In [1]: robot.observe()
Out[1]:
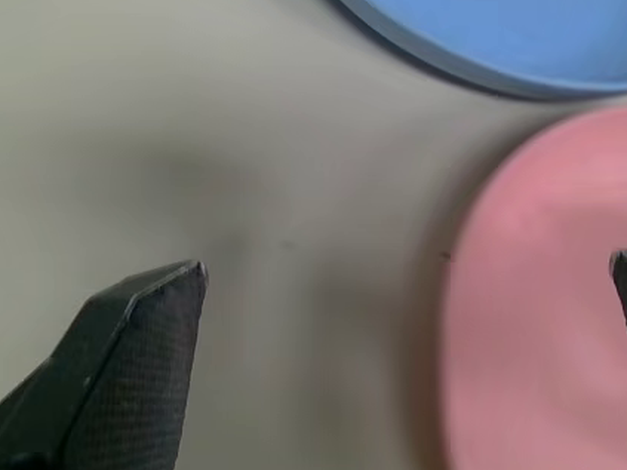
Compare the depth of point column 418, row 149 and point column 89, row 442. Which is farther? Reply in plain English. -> Comparing how far point column 418, row 149 and point column 89, row 442 are from the camera, the farther is point column 418, row 149.
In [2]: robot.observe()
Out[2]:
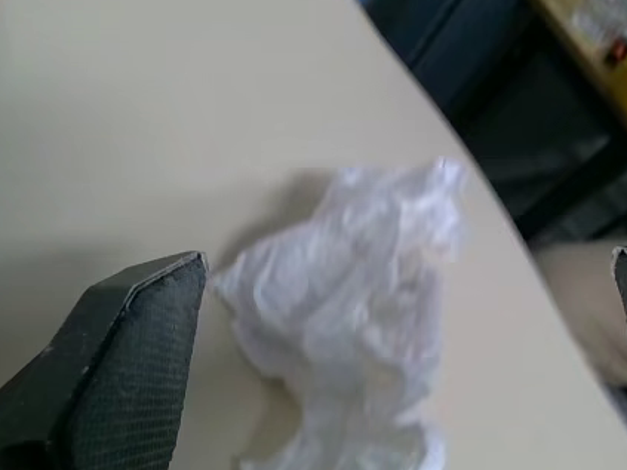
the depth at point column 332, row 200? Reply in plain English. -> The camera is separated from point column 332, row 200 by 17.7 cm.
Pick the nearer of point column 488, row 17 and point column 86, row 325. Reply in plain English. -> In the depth comparison of point column 488, row 17 and point column 86, row 325, the closer one is point column 86, row 325.
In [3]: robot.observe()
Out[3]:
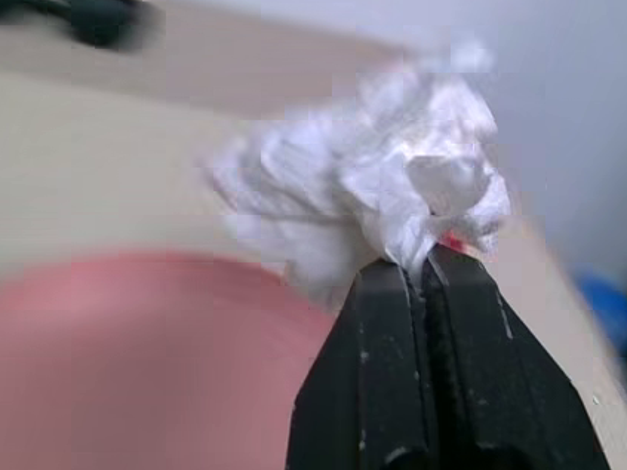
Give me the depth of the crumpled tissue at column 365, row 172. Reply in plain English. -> The depth at the crumpled tissue at column 365, row 172 is 10.3 cm.
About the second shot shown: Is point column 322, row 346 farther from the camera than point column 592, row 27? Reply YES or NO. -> NO
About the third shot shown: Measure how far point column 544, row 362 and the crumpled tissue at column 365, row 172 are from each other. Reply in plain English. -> In the real scene, point column 544, row 362 and the crumpled tissue at column 365, row 172 are separated by 4.9 cm, point to point.
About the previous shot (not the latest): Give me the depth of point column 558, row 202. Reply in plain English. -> Measured from the camera, point column 558, row 202 is 84.3 cm away.
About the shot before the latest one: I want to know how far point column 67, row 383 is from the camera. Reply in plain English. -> Point column 67, row 383 is at a depth of 6.3 cm.
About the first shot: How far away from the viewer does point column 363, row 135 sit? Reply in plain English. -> Along the camera's viewing axis, point column 363, row 135 is 20.7 cm out.
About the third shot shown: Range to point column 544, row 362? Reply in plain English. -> The depth at point column 544, row 362 is 6.5 cm.
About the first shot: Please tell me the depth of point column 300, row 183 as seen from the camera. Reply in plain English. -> Relative to the camera, point column 300, row 183 sits at a depth of 19.3 cm.
